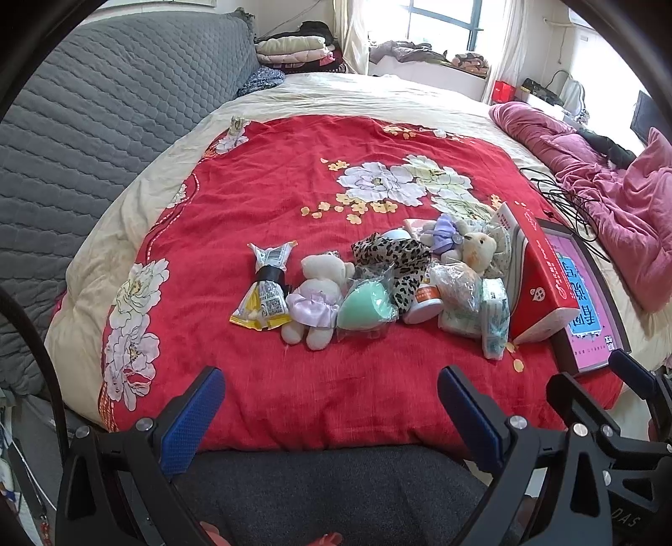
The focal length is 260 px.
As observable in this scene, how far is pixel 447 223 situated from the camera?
0.997 ft

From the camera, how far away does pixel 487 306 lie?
0.707 ft

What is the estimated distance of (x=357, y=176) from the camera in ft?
1.480

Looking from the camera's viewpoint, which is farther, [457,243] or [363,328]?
[457,243]

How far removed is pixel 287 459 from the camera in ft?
0.644

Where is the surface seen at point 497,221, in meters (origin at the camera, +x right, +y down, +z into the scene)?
(0.235, -0.104, 0.304)

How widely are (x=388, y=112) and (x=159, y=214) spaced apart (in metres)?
0.792

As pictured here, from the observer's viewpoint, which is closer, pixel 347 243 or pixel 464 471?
pixel 464 471

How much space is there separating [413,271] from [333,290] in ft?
0.291

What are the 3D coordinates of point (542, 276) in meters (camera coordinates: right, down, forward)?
(0.241, -0.020, 0.226)

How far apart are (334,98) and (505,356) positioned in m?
1.045

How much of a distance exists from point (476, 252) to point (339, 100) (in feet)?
2.878

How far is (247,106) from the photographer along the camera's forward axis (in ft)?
2.447

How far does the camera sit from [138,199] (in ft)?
1.315

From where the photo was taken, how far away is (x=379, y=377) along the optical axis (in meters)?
0.231

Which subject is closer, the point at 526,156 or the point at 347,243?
the point at 347,243

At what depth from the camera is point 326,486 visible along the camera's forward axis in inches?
6.78

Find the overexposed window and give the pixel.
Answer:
[441,21]
